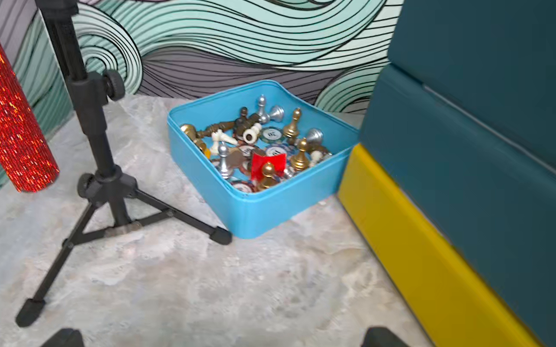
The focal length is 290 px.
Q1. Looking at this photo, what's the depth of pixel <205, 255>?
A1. ~11.2in

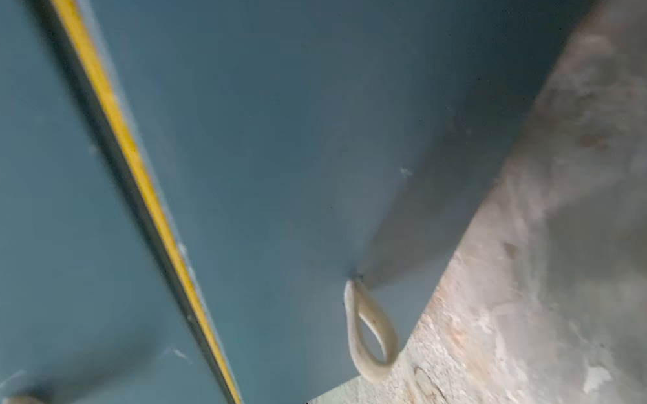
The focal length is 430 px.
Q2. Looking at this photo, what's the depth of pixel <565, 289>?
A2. ~3.6in

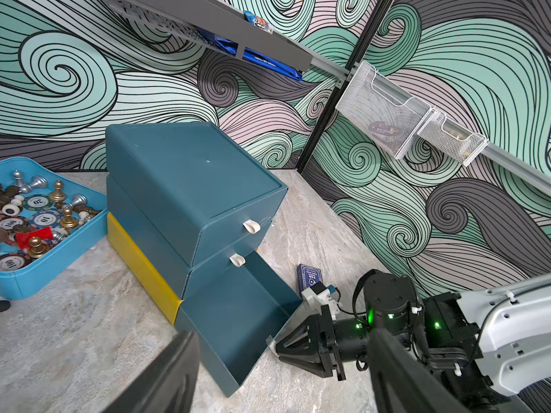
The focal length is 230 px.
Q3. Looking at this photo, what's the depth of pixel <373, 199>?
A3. ~31.1in

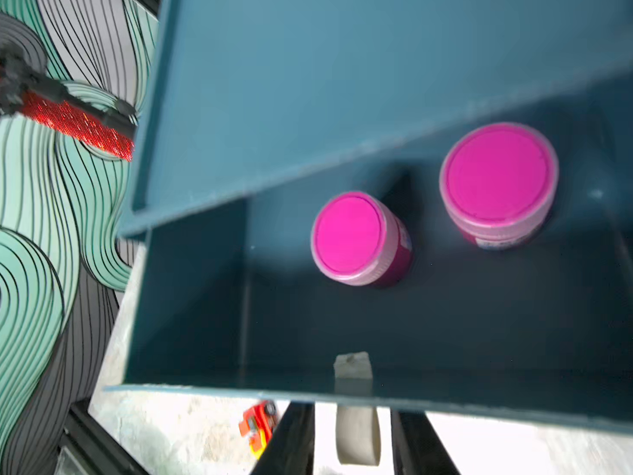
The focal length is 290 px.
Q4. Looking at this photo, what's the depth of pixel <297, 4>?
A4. ~3.7in

